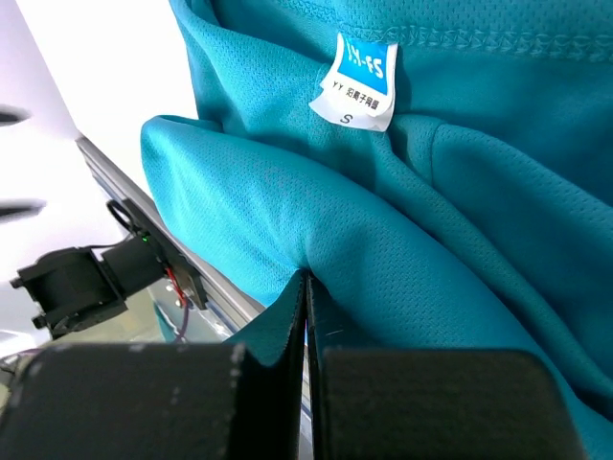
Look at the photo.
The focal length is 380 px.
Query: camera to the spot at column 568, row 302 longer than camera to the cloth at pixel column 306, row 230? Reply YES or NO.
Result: NO
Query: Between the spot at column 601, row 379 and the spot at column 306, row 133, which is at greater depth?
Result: the spot at column 306, row 133
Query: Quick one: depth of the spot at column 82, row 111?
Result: about 0.489 metres
